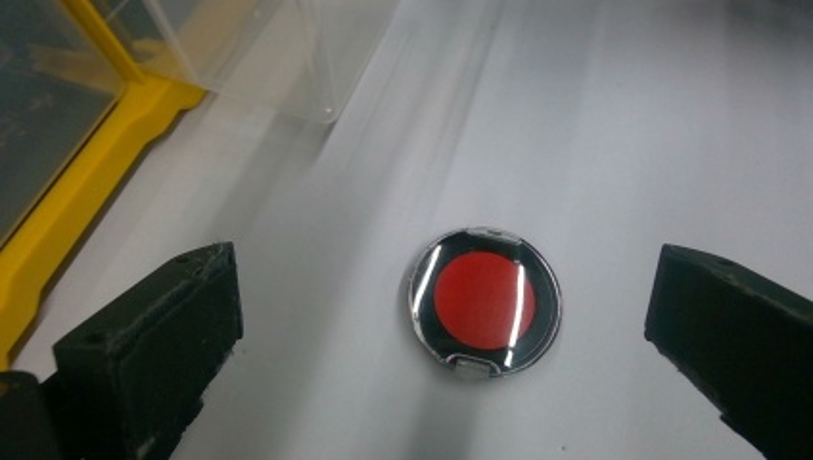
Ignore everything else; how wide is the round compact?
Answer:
6.1 centimeters
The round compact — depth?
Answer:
17.1 centimeters
